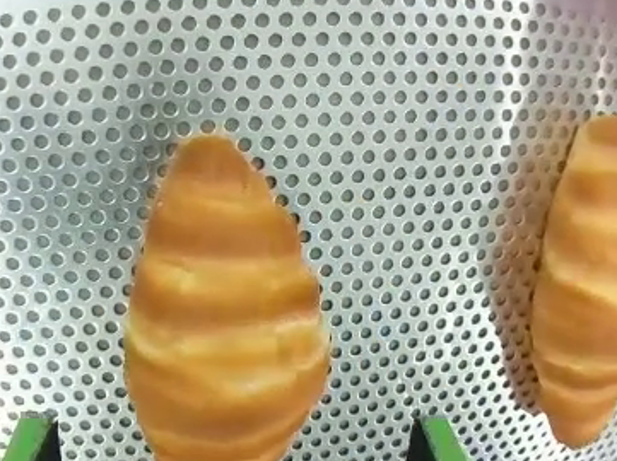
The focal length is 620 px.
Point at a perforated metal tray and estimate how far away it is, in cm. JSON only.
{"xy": [409, 70], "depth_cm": 20.8}
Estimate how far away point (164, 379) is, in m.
0.186
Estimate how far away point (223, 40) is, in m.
0.198
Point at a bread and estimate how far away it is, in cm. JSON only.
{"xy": [226, 335], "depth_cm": 18.3}
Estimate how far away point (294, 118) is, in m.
0.208
